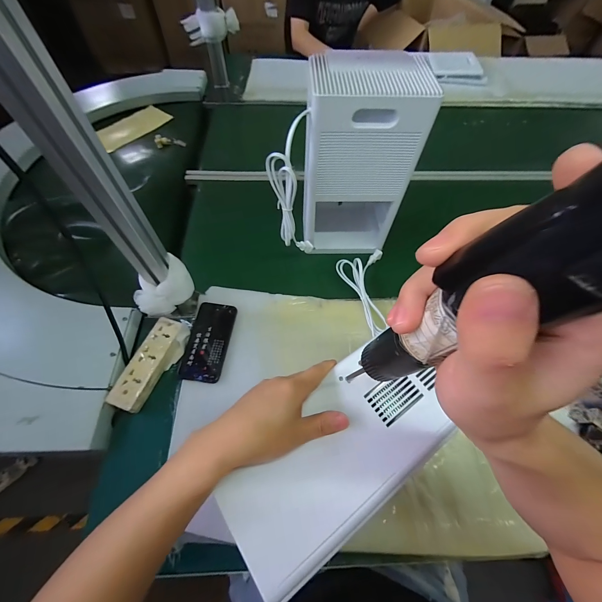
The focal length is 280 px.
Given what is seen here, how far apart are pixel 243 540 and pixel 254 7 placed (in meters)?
2.40

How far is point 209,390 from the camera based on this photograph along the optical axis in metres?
0.50

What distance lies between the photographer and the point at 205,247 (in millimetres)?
766

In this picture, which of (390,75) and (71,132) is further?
(390,75)

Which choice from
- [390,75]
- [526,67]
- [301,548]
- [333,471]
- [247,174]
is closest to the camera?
[301,548]

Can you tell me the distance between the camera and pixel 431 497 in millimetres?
436

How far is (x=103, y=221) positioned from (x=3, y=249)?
1.696ft

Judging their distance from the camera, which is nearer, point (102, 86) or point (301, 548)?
point (301, 548)

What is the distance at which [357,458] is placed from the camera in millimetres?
300

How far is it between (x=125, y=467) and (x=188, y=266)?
0.46 metres

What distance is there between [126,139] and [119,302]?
2.058 feet

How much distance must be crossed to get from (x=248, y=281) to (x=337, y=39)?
54.52 inches

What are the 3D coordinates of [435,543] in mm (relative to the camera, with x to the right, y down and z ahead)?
(201, 362, 417)

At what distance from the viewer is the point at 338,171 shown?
0.51 m

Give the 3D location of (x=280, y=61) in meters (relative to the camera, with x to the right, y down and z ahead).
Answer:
(-0.083, -0.979, 1.142)

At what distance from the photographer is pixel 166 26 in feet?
5.44

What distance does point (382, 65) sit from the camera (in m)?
0.43

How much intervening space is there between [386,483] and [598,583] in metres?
0.17

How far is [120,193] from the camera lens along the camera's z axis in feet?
1.10

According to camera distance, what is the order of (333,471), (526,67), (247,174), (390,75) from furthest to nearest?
1. (526,67)
2. (247,174)
3. (390,75)
4. (333,471)

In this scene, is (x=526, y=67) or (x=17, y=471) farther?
(x=526, y=67)

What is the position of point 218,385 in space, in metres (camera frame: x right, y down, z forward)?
(-0.151, 0.153, 0.510)

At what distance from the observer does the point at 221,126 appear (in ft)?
4.21
